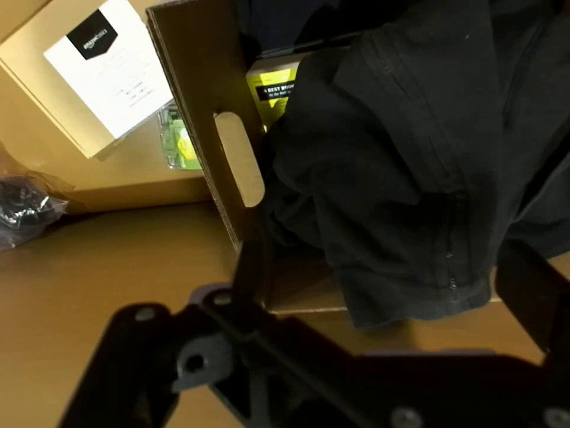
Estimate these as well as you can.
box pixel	(194,88)
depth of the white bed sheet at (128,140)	white bed sheet not found
